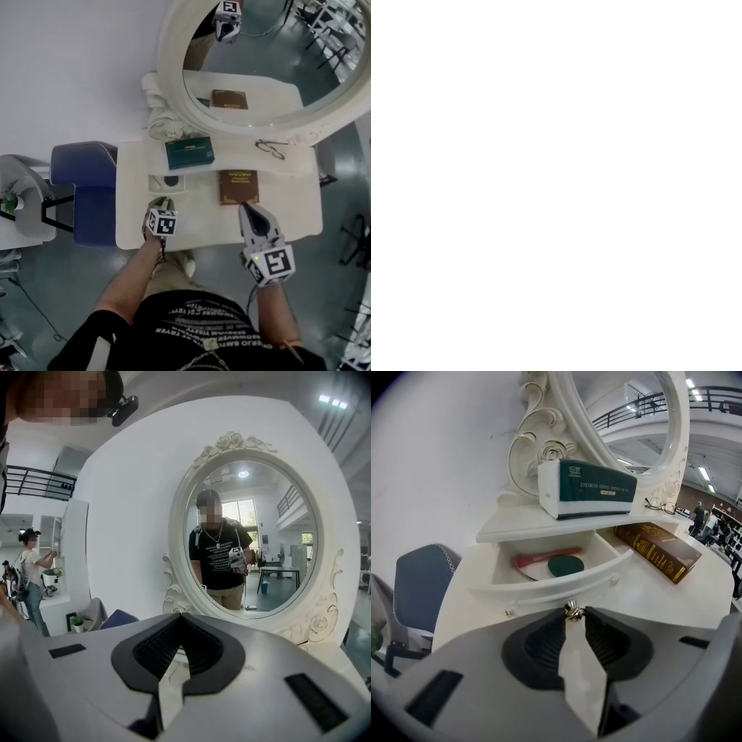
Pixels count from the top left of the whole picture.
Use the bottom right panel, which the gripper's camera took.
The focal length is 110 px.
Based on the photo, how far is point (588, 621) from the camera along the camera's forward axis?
0.092 metres

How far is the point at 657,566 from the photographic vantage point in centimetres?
18.0

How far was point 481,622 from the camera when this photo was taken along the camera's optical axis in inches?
5.32

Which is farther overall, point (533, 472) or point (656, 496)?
point (656, 496)

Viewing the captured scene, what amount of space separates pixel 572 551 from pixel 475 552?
0.254 metres

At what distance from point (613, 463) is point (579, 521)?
0.682ft

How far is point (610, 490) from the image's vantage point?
5.59 inches

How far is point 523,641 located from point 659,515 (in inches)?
15.42

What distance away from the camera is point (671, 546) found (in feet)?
0.560

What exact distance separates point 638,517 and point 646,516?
0.131 ft

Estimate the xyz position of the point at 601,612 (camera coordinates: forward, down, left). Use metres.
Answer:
(0.083, 0.048, -0.037)

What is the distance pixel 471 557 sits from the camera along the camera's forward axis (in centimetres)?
25.1

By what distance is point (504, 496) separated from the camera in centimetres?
21.7

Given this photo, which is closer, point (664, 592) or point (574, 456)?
point (664, 592)

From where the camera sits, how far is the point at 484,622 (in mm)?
135

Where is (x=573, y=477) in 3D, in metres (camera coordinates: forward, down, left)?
(0.115, -0.096, -0.018)

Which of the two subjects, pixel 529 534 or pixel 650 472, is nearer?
pixel 529 534
